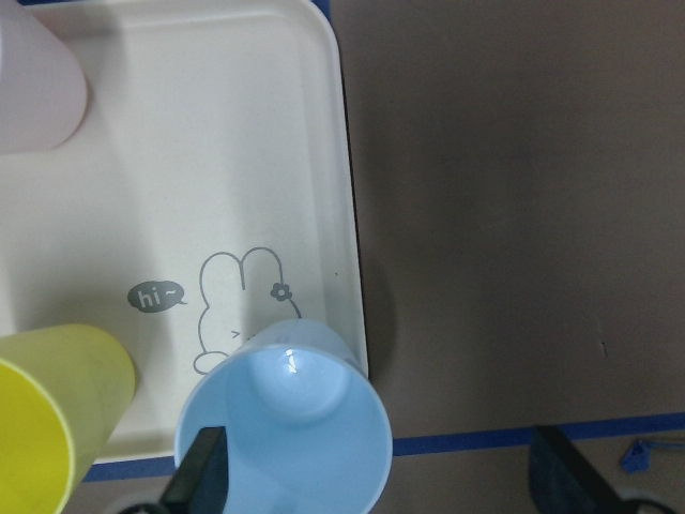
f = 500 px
whats the distance gripper tips -> the pale blue cup near column 284, row 428
(in inches)
4.0
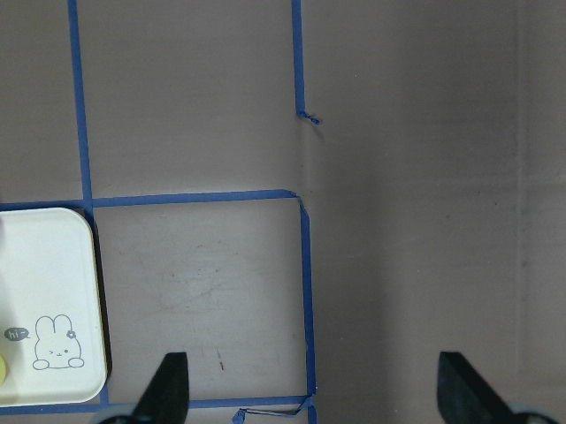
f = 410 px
whats the distance gripper tips -> the bunny drawing
(in inches)
16.6
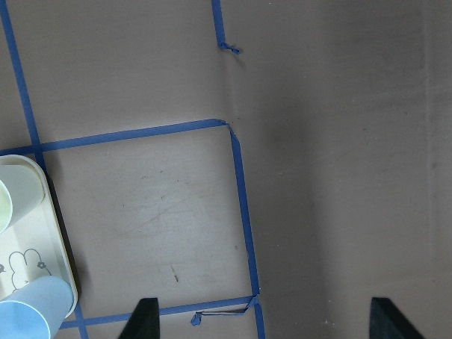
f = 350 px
whats the distance gripper tips -> the blue cup near column 27, row 329
(in inches)
15.8
